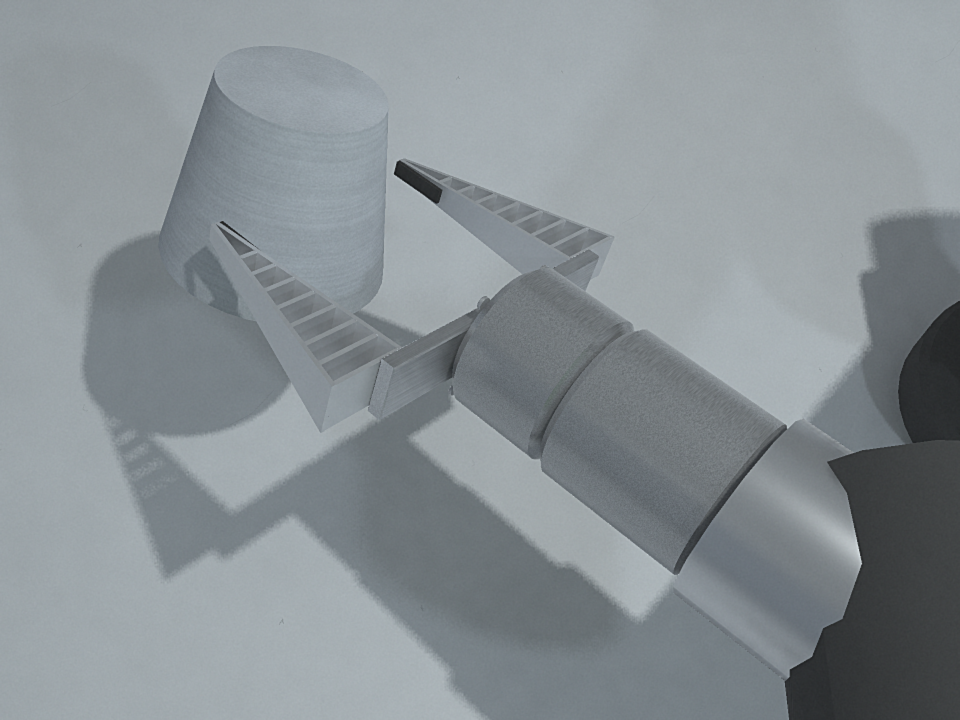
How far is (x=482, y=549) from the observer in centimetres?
51.5

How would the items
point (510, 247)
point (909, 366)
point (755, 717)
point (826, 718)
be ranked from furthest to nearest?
point (909, 366) > point (755, 717) > point (510, 247) > point (826, 718)

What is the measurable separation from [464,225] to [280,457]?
0.582ft

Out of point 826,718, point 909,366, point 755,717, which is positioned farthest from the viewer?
point 909,366

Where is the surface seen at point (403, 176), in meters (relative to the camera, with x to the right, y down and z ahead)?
(-0.031, -0.075, 0.434)

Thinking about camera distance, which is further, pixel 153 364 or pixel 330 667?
pixel 153 364

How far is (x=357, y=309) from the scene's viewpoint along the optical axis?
418mm

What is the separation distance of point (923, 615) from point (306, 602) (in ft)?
0.997

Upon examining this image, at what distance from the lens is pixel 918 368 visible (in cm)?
53.5

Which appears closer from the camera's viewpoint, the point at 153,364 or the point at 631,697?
the point at 631,697

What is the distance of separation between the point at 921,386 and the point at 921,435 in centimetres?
2.6

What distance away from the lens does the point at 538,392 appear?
1.091ft

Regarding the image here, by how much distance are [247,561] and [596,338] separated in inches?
9.90

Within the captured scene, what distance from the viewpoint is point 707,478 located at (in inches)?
12.15

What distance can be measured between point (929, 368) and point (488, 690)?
0.270 metres

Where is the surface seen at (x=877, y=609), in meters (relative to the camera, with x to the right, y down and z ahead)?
(0.105, 0.066, 0.280)

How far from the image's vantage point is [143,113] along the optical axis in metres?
0.639

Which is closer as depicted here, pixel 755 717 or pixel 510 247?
pixel 510 247

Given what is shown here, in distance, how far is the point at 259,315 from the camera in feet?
1.133

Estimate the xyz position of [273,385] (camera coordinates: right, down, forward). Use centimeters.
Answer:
(-10.8, 1.3, 55.4)

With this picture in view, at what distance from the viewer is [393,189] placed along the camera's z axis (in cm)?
61.7

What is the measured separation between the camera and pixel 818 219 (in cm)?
61.6

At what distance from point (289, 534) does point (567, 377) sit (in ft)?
0.770
